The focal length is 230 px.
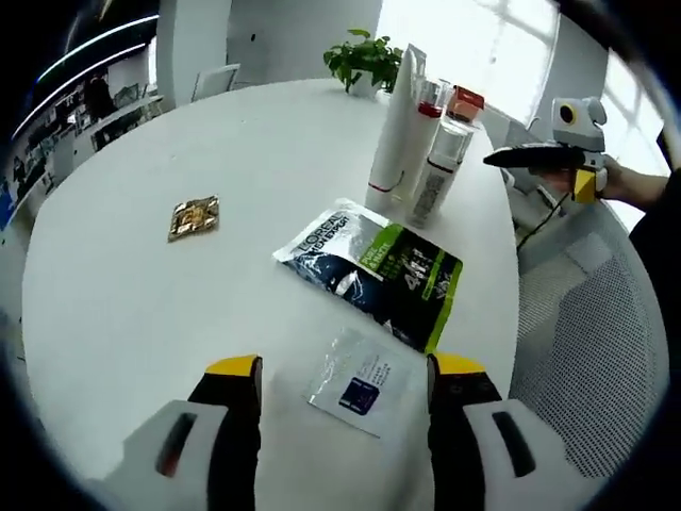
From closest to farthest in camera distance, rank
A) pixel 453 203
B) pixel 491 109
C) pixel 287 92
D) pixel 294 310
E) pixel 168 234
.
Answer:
1. pixel 294 310
2. pixel 168 234
3. pixel 453 203
4. pixel 287 92
5. pixel 491 109

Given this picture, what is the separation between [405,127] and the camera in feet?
0.594

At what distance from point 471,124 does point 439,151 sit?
1.213 m

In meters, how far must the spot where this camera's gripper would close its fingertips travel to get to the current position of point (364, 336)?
0.044

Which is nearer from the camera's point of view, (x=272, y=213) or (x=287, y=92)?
(x=272, y=213)

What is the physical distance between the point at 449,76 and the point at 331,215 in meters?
2.441

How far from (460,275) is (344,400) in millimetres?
171

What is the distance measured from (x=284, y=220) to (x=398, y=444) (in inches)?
8.99

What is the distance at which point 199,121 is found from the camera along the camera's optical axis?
44.1cm

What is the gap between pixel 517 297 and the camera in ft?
0.696

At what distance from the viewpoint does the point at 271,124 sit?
1.407ft

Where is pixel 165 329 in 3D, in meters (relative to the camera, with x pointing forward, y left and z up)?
(0.132, 0.148, -0.061)

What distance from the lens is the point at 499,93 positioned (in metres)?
1.400

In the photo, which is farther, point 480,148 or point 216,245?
point 480,148

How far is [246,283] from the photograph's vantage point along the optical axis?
0.176 m

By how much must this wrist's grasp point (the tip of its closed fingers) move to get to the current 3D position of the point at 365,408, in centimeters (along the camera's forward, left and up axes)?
(0.4, -1.6, -5.4)

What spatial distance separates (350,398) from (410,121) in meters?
0.233

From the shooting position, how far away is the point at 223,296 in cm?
16.4

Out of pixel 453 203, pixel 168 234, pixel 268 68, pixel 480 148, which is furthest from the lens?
pixel 268 68

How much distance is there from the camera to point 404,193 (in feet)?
0.921

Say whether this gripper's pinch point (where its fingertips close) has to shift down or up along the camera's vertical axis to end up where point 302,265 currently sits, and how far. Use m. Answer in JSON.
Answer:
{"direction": "up", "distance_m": 0.041}

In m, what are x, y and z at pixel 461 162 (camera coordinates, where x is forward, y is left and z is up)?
(0.221, -0.133, 0.108)

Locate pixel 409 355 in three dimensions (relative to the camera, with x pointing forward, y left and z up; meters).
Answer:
(0.158, -0.049, -0.077)

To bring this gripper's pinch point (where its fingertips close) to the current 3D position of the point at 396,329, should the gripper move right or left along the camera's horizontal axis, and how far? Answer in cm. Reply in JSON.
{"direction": "right", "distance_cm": 4.2}

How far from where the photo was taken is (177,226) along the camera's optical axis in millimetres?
201

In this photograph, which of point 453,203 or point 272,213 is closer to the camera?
point 272,213

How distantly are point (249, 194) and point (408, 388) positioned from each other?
26.3 centimetres
